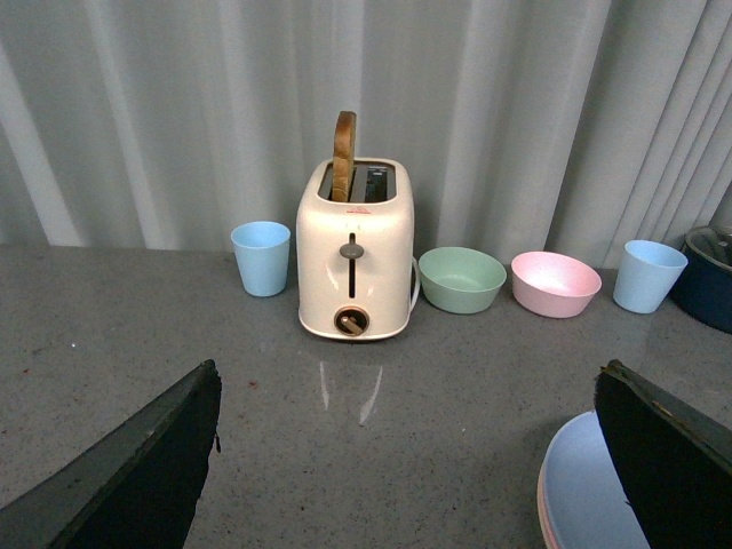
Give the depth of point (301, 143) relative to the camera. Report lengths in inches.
The camera is 26.3 in from point (301, 143).
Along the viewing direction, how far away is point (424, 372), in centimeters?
The depth is 51.5 cm.
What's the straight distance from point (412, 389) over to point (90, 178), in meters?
They're about 0.599 m apart.
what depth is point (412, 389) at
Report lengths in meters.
Somewhere near 0.491 m.
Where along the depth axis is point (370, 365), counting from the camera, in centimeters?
I'd estimate 52.2 cm.
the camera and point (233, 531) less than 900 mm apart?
Yes
